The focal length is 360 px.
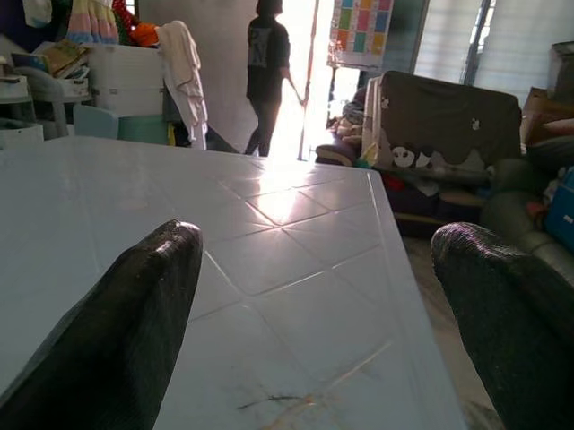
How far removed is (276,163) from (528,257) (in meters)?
0.746

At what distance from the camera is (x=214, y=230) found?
455 mm

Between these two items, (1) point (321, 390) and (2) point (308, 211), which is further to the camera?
(2) point (308, 211)

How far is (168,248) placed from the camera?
80 millimetres

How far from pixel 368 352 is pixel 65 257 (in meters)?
0.302

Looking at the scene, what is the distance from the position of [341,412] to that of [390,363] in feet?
0.203

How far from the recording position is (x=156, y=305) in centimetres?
7.0

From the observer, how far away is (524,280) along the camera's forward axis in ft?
0.228

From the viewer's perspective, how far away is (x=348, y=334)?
29.1cm

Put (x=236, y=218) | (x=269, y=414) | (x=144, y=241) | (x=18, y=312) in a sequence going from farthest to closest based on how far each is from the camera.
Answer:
(x=236, y=218)
(x=18, y=312)
(x=269, y=414)
(x=144, y=241)

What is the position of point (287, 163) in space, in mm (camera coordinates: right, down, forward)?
(1, -100, 815)

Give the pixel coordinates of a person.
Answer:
(267, 63)

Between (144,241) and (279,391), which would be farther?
(279,391)

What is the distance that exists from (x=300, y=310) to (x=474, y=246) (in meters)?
0.246

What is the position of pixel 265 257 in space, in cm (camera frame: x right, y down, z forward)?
(-2.3, 5.4, 39.7)

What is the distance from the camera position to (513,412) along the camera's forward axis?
72 millimetres

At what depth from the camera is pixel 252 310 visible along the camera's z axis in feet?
1.014

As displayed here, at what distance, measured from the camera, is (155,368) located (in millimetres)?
71
